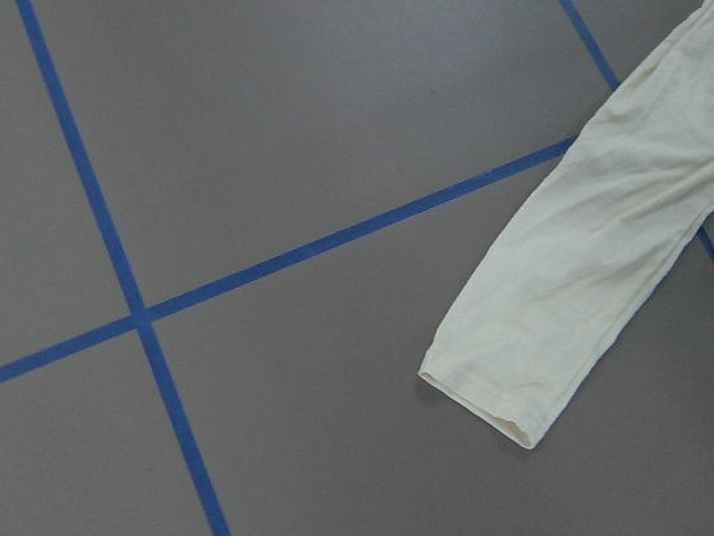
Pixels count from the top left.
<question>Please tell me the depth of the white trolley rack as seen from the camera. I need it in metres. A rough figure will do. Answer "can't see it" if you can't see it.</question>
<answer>can't see it</answer>
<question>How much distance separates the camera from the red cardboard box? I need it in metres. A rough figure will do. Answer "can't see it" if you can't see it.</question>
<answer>can't see it</answer>
<question>Locate the cuff and estimate the distance from the camera (metres). Answer "can't see it" if you can't see it.</question>
<answer><480, 394>, 0.41 m</answer>
